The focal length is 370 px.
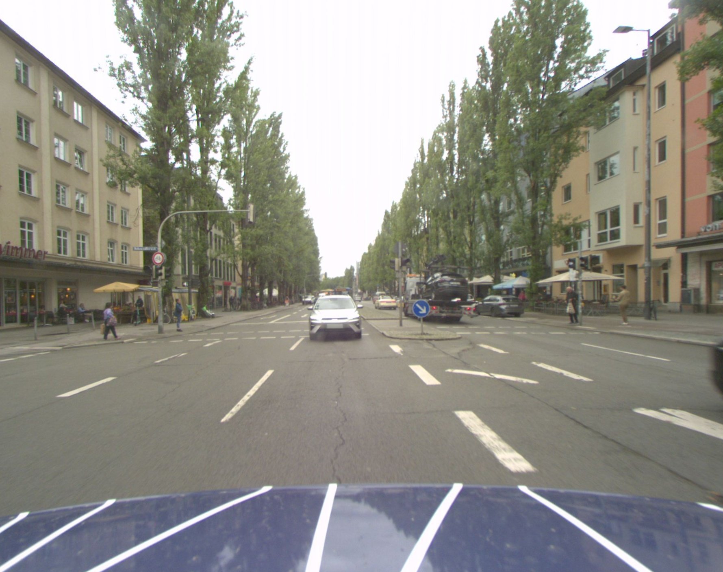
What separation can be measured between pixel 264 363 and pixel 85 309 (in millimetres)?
21530

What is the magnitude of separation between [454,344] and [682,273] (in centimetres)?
2096

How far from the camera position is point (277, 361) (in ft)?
30.2

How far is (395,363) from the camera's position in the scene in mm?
8560

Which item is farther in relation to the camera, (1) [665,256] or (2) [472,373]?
(1) [665,256]

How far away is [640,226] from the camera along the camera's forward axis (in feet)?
88.3

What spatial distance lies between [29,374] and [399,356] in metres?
9.02

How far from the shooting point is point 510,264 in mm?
43822

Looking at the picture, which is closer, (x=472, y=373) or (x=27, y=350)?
(x=472, y=373)

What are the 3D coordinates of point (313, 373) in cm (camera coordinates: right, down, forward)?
(-104, 186, 769)

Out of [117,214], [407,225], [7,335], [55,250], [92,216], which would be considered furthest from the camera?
[407,225]

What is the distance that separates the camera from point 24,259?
1915cm

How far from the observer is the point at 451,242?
5147 cm

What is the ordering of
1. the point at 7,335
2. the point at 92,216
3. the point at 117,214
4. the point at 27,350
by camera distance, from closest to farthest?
the point at 27,350
the point at 7,335
the point at 92,216
the point at 117,214

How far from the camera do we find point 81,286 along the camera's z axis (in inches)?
928

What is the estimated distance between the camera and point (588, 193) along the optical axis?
3277cm

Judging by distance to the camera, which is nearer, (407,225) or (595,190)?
(595,190)

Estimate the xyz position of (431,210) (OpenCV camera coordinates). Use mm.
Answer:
(10321, -11476, 58068)

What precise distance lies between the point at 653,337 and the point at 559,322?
24.2 feet

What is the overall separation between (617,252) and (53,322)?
3904 cm

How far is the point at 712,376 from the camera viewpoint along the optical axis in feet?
24.4

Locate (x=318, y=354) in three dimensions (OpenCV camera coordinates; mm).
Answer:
(-1220, 1900, 10029)

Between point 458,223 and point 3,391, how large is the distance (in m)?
42.8
